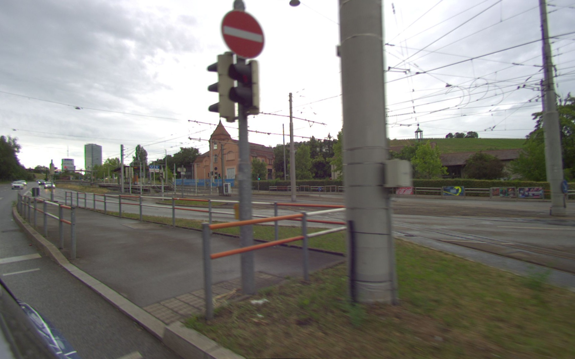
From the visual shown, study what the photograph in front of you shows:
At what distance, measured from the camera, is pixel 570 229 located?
912 cm

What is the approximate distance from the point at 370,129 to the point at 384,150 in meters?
0.29

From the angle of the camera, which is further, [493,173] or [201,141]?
[493,173]

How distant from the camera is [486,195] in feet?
102

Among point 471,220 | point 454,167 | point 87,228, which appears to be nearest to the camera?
point 87,228

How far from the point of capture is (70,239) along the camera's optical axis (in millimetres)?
7905

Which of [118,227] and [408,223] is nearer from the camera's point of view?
[118,227]

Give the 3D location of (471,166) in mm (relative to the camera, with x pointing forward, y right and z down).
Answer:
(47119, 29756, -1824)

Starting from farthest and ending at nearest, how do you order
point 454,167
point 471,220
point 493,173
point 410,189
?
1. point 454,167
2. point 493,173
3. point 410,189
4. point 471,220

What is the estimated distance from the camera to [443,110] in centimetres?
1657

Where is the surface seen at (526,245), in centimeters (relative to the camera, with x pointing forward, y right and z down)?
(682, 556, 150)

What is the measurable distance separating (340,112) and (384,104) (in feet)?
1.72

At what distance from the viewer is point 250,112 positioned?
359 cm

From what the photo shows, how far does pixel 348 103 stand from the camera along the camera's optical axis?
133 inches

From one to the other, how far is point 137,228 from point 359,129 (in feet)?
29.8

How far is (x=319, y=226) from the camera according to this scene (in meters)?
10.8

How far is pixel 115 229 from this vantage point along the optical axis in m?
9.75

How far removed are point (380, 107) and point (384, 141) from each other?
1.18 ft

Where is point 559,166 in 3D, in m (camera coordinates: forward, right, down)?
(13.02, 12.03, -0.51)

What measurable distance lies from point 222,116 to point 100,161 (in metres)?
73.3

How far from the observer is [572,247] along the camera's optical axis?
257 inches

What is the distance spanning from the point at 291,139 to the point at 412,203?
1097 centimetres

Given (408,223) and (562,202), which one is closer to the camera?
(408,223)
